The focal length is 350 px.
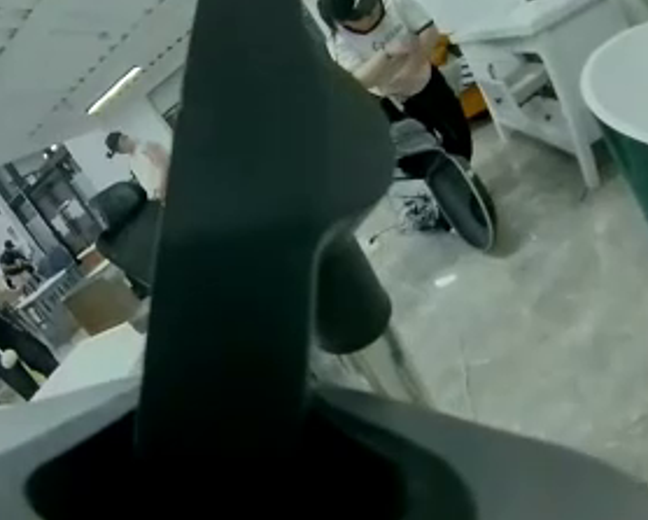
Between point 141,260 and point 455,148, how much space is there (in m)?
1.510

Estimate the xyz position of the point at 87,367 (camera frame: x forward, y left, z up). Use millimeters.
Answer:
(1358, 1035, -533)

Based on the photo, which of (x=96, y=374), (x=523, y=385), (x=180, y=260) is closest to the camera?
(x=180, y=260)

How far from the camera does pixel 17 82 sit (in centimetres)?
247.7

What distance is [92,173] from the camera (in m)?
3.987

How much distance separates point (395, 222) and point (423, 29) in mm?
1168

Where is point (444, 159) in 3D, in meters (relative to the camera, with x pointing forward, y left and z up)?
(1.641, -0.576, 0.451)

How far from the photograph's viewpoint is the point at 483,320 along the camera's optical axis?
133.7 centimetres

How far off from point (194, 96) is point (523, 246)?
170.1 centimetres

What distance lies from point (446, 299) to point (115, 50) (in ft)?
15.423

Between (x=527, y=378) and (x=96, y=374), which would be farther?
(x=96, y=374)

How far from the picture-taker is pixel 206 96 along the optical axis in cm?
7.1

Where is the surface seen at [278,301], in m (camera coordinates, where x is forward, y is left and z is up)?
(0.082, 0.010, -0.010)

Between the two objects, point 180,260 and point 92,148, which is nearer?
point 180,260

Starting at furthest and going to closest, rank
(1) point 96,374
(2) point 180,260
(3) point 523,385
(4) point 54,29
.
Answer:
1. (4) point 54,29
2. (1) point 96,374
3. (3) point 523,385
4. (2) point 180,260

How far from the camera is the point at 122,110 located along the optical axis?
3.917m

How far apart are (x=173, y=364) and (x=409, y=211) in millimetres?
2235

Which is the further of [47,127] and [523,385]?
[47,127]

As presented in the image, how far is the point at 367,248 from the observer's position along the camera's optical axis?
217.2 cm

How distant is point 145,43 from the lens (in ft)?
11.461

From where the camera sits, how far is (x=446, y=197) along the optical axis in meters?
1.728

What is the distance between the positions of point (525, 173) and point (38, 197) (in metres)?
5.620

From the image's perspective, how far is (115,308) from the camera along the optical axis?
2169mm
